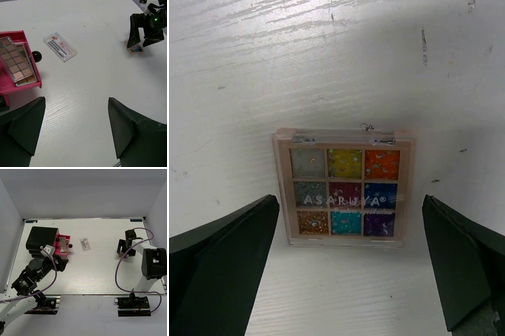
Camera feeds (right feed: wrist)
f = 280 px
(1) Ignore everything else; how wide is the small square multicoloured palette at pixel (344, 187)?
Solution: 7.0 cm
(2) Depth estimate for the small square multicoloured palette at pixel (344, 187), please.
Solution: Close to 14.8 cm.
